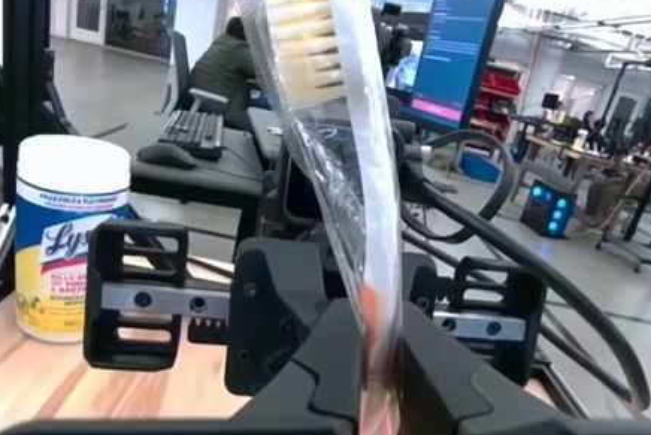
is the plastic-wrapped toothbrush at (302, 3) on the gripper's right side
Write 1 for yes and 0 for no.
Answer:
0
